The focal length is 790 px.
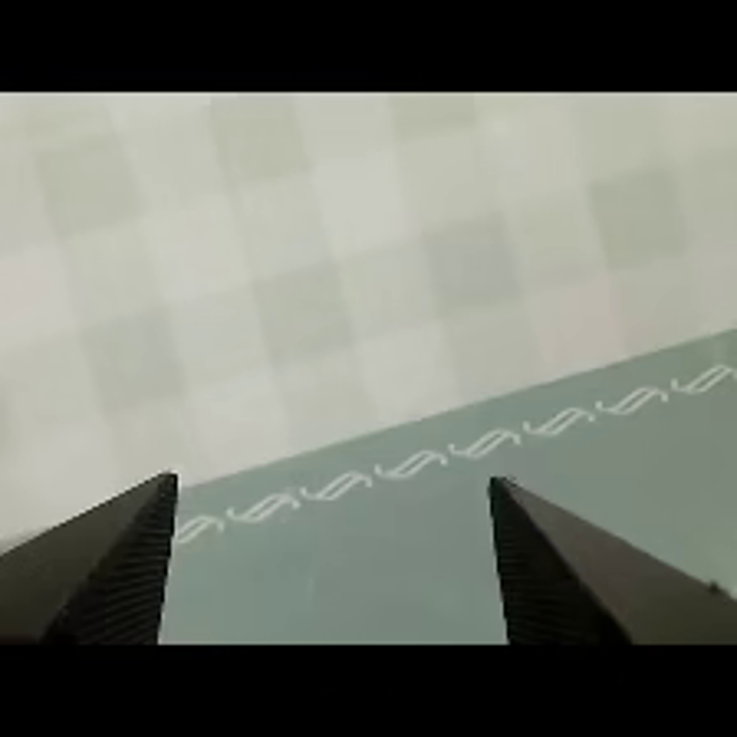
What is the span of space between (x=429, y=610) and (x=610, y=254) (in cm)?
17.9

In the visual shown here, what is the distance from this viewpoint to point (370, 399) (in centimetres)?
35.2

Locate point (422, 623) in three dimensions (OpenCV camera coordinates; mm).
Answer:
(36, 109, 356)

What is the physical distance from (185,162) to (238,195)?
2.7 cm

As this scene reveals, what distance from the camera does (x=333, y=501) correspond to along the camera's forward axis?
0.353 metres

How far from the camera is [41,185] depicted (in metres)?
0.344

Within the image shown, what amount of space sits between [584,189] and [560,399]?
0.309 ft

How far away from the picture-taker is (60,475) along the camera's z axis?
0.349 meters

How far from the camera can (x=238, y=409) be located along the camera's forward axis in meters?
0.351

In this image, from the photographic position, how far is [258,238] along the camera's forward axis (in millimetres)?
348

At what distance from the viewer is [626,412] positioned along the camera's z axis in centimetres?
35.6

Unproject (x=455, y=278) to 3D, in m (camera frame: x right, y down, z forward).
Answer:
(0.050, -0.046, 0.351)

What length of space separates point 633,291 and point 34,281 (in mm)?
265

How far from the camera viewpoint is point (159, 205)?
0.346 meters

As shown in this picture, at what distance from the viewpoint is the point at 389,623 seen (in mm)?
355

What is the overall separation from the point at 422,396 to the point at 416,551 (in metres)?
0.070

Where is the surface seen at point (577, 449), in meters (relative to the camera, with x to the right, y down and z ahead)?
(0.105, 0.031, 0.356)

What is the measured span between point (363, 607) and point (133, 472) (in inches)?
4.69
